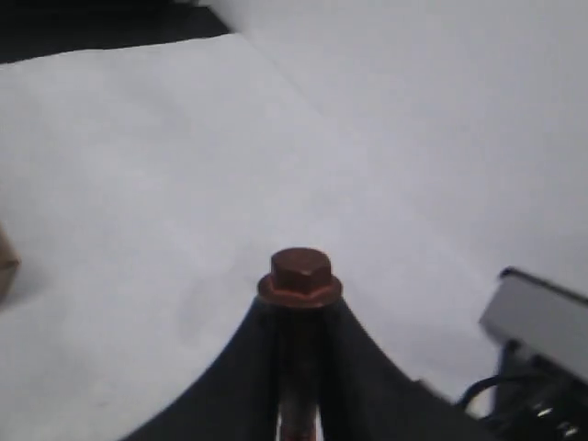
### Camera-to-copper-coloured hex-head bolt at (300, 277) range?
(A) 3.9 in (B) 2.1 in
A

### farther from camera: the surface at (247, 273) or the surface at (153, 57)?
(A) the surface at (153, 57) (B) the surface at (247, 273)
A

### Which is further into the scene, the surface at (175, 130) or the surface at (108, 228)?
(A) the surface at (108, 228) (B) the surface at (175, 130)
B

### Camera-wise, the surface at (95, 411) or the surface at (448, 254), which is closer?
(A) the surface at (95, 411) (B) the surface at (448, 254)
A

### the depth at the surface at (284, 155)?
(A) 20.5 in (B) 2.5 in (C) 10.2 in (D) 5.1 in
A

